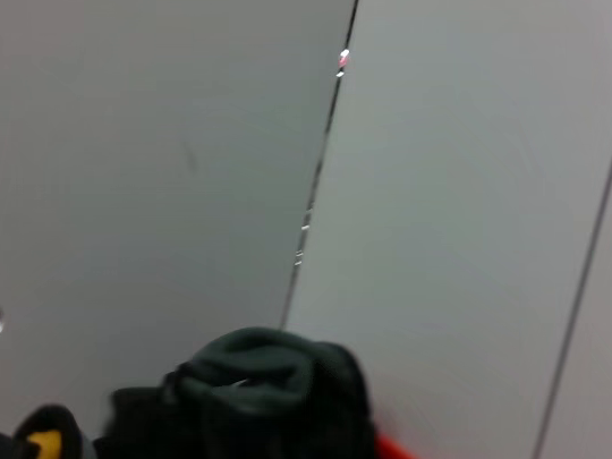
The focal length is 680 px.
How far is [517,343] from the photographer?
1.908 feet

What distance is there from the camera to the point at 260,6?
0.776 meters

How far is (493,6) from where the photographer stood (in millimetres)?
659

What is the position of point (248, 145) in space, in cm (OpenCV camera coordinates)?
(-6.6, -9.7, 79.6)

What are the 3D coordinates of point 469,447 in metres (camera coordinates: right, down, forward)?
(0.144, 0.191, 0.605)

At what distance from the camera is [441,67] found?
0.704m

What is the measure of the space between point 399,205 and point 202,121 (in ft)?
0.782

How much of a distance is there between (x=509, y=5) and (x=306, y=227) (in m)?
0.345

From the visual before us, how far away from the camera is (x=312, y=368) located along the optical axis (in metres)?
0.604

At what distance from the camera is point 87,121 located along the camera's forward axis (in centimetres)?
71.1

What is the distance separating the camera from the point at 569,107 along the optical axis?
0.578 meters

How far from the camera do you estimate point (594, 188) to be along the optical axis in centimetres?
54.8

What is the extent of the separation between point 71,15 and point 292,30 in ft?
0.801

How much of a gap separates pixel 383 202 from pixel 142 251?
0.270 m

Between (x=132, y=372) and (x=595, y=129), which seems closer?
(x=595, y=129)

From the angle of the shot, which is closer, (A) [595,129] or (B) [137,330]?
(A) [595,129]

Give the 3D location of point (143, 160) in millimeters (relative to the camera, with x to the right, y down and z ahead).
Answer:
(-175, -75, 743)

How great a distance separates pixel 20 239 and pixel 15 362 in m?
0.128

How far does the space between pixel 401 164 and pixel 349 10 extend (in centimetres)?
22.2

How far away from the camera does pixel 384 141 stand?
2.482ft
